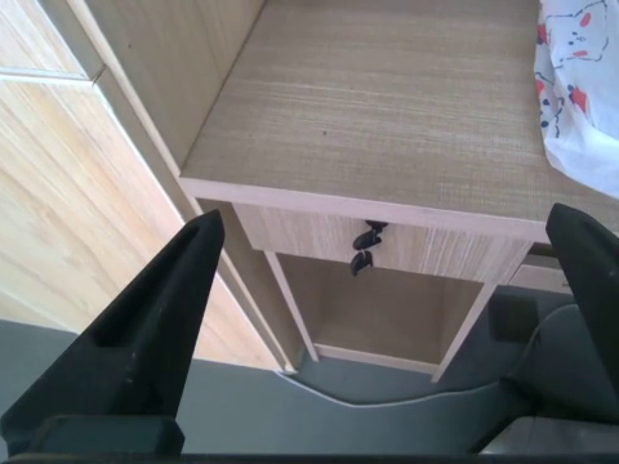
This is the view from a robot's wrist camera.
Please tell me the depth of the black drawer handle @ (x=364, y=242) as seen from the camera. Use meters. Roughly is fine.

It's roughly 0.38 m from the lens.

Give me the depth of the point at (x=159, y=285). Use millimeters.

Its depth is about 100 mm.

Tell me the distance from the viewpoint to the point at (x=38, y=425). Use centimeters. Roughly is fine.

The point at (x=38, y=425) sits about 7 cm away.

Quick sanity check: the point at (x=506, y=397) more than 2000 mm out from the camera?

nope

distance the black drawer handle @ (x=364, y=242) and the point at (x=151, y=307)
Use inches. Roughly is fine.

roughly 12 in

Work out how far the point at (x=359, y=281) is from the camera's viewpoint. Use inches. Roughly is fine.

Roughly 36 in from the viewpoint.

